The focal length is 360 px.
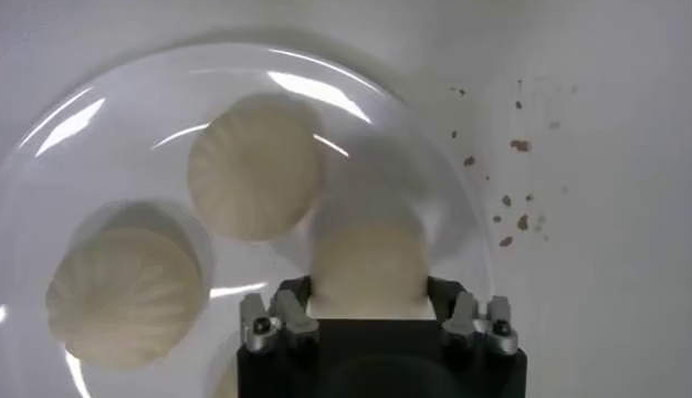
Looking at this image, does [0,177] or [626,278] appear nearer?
[0,177]

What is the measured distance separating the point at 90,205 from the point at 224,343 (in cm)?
12.1

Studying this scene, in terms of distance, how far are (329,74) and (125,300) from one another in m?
0.174

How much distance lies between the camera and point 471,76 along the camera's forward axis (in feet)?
0.838

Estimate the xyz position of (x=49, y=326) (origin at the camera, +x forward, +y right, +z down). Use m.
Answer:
(0.204, -0.166, 0.071)

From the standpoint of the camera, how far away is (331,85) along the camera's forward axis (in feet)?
0.722

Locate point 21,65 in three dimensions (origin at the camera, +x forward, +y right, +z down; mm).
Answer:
(231, -205, -84)

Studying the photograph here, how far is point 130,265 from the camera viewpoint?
0.206m

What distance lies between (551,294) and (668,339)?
9.8 centimetres

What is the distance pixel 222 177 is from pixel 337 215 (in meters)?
0.076

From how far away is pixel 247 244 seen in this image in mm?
236

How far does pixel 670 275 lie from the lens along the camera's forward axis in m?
0.264

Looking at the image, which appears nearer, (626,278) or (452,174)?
(452,174)

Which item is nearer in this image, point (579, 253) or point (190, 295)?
point (190, 295)

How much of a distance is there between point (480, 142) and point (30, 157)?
0.282 metres

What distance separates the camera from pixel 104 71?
23.5 cm

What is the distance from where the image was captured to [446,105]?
254 mm

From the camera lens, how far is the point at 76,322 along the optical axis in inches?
7.85

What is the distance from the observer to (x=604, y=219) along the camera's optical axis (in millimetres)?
262

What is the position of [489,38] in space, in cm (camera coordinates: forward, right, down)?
(25.6, 10.3, -11.5)

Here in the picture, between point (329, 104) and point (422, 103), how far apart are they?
0.070 metres
